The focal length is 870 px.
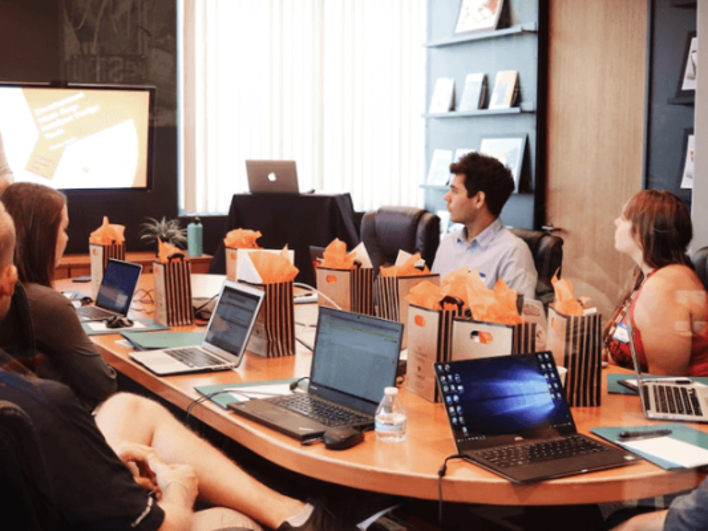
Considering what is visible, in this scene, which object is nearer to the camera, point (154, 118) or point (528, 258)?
point (528, 258)

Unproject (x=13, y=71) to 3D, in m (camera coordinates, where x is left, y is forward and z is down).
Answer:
(1.95, 4.97, -1.12)

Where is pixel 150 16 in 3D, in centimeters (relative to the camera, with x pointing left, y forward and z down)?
(127, 543, -156)

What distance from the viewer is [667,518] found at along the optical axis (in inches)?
57.6

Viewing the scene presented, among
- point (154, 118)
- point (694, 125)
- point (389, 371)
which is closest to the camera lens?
point (389, 371)

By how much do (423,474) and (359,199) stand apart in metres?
4.02

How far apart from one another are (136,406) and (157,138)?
3678mm

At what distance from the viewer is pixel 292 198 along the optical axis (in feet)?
17.8

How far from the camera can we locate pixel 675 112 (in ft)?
10.8

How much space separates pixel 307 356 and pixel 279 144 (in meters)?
3.27

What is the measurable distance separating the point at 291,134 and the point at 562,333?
3.86 m

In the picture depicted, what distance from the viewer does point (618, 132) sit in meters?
3.87

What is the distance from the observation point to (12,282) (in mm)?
1406

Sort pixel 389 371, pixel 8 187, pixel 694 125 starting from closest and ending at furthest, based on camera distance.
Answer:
pixel 389 371, pixel 8 187, pixel 694 125

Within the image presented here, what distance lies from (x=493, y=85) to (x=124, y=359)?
10.2ft

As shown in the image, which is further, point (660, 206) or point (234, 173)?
point (234, 173)

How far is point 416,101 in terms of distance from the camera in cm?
527

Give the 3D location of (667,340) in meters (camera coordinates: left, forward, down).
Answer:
(-0.86, 2.40, 0.21)

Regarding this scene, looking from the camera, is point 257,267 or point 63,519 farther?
point 257,267

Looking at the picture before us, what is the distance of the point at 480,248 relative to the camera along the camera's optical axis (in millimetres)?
3523

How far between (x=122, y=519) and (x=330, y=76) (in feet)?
14.0

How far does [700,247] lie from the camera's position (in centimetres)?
264

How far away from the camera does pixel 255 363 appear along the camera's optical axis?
8.22ft
